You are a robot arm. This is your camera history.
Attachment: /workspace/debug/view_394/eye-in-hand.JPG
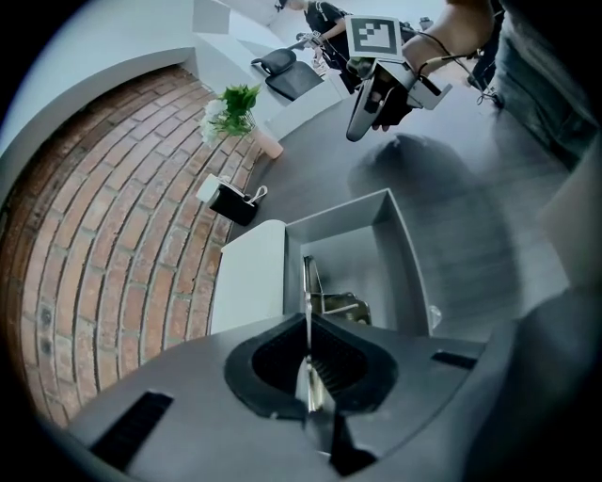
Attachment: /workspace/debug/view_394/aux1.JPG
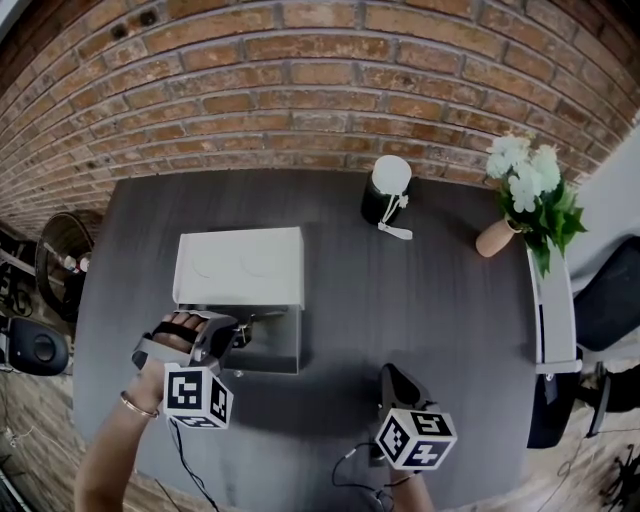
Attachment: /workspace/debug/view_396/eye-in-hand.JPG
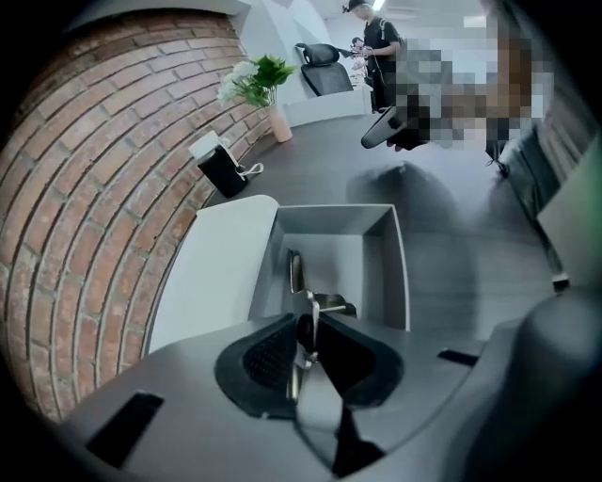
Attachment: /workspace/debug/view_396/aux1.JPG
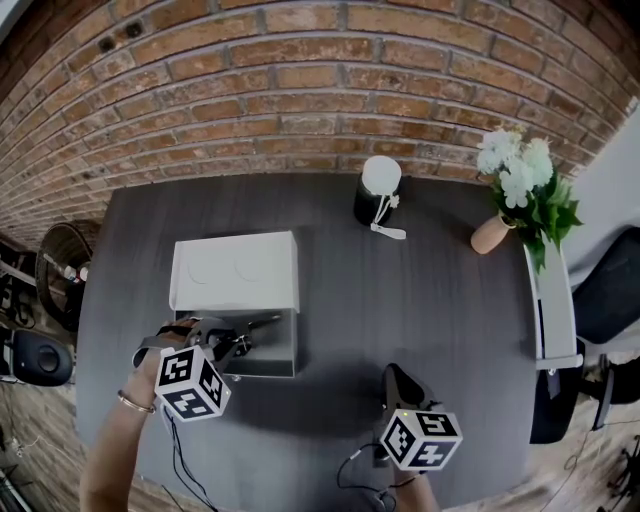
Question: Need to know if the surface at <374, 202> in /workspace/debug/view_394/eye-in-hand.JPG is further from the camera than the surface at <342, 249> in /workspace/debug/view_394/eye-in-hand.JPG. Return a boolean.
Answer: false

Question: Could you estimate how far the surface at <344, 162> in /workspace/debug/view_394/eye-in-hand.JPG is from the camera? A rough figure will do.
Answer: 26 centimetres

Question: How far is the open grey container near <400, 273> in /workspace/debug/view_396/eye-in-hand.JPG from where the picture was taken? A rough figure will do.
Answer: 10 centimetres

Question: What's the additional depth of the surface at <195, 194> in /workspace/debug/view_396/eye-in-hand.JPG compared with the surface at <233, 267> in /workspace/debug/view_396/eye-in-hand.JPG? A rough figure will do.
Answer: 22 centimetres

